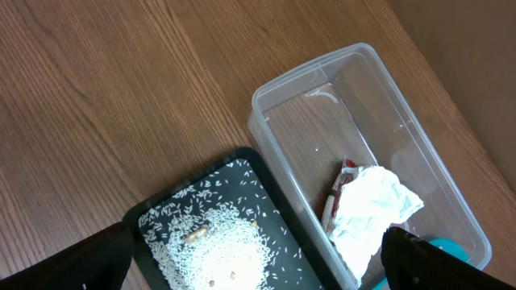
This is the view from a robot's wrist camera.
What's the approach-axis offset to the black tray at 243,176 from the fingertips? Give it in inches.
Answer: 9 in
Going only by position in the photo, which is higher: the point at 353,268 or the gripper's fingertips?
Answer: the gripper's fingertips
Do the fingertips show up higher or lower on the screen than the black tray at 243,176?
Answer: lower
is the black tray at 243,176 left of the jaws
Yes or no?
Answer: yes
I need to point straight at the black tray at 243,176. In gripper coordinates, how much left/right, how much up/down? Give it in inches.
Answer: 1 in left, 5 in down
